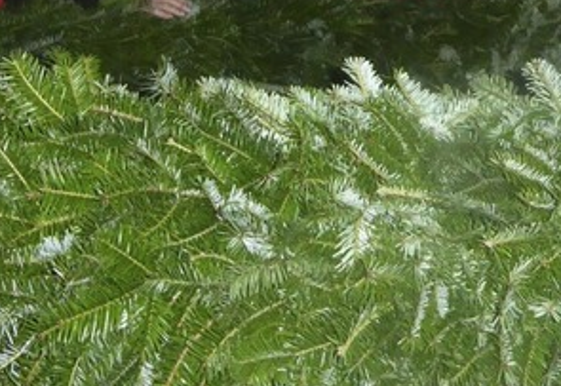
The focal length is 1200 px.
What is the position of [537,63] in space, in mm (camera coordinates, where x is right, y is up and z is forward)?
(288, 145, 1333)

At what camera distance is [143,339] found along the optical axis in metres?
1.14

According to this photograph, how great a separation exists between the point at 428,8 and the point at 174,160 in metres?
1.87

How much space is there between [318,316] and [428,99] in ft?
0.92

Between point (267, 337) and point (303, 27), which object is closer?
point (267, 337)

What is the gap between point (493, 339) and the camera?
3.80 feet

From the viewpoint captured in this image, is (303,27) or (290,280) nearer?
(290,280)

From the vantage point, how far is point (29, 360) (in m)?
1.17

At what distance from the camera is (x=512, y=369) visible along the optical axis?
1.14m

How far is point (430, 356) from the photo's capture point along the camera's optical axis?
1162 millimetres

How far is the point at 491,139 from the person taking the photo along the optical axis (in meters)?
1.25

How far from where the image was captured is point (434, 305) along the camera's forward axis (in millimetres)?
1132

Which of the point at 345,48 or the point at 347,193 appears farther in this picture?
the point at 345,48

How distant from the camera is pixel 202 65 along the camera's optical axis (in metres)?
2.55

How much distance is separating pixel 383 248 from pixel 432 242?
5 centimetres

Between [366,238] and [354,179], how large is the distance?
0.08 metres

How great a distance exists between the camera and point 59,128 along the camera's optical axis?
1.22 metres

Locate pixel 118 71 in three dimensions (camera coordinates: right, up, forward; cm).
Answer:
(-32, 24, 239)

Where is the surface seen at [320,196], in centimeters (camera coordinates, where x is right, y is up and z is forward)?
(4, 0, 115)

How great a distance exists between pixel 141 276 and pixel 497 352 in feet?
1.14

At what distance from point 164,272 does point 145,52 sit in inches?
54.9
